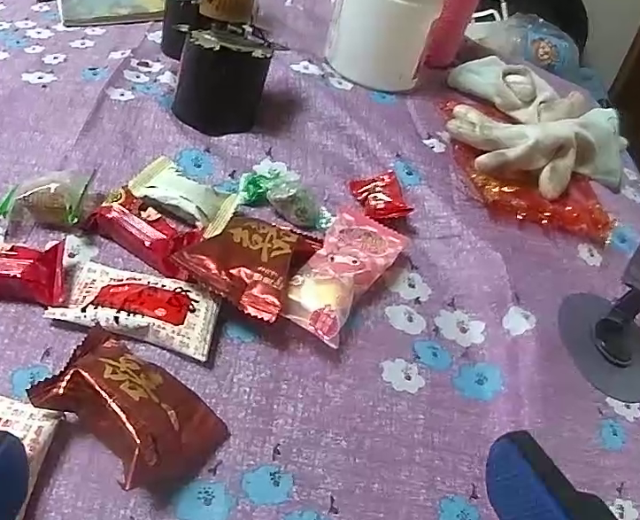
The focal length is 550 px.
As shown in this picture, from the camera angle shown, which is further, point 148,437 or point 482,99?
point 482,99

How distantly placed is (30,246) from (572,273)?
0.329 m

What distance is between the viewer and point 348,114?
371 mm

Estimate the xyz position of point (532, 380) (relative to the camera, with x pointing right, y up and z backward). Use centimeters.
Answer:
(10.4, -5.7, -24.4)

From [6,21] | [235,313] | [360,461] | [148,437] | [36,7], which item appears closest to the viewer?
[148,437]

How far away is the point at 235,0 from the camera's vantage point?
12.22 inches

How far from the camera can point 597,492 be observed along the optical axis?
22.5 cm

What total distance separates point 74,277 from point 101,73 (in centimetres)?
20.4

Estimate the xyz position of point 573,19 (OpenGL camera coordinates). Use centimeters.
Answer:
(74.8, 68.8, -134.5)

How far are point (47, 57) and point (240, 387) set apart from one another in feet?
1.056

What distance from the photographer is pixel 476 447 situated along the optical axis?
22.9 centimetres

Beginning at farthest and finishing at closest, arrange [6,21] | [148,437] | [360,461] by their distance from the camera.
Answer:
[6,21], [360,461], [148,437]

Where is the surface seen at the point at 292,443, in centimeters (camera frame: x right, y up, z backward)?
(-1.0, -7.3, -20.9)

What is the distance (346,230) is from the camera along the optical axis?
11.42 inches

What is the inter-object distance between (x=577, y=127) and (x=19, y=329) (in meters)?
0.405

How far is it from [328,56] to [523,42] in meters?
0.826

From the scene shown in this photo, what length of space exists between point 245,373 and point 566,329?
19.7 cm

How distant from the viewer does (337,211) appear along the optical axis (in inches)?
12.43

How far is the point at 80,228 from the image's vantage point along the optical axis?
0.257 m

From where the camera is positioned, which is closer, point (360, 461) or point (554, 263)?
point (360, 461)

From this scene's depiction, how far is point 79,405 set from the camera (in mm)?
173

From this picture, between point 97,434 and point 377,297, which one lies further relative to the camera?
point 377,297

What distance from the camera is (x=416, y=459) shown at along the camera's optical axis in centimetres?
21.8
